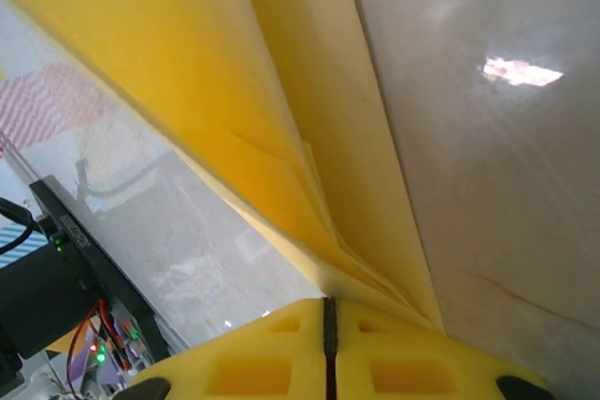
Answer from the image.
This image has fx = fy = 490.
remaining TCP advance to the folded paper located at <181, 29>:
1 centimeter
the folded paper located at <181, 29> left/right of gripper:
left
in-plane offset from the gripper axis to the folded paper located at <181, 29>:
left: 0.9 inches and up: 2.1 inches
